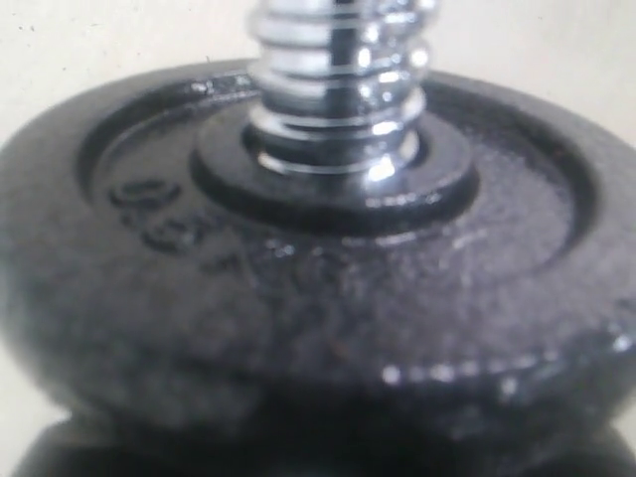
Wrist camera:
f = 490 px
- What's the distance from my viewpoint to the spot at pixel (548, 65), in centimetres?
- 20.6 cm
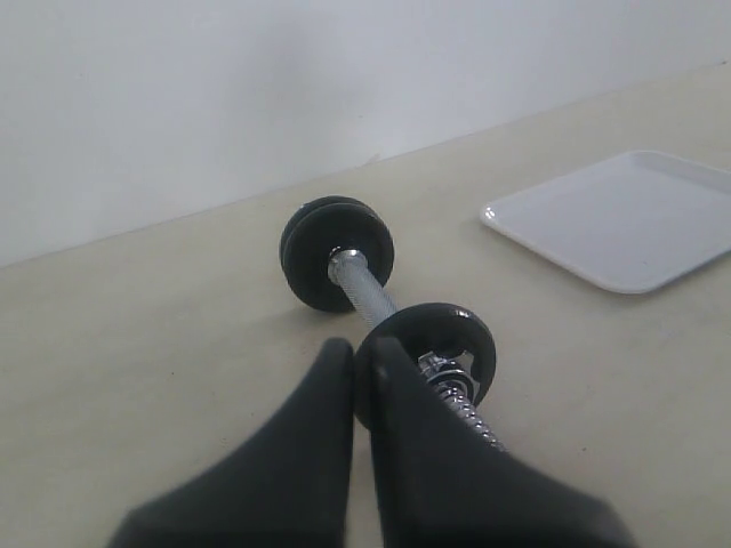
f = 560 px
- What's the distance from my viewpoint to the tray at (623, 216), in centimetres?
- 54.1 cm
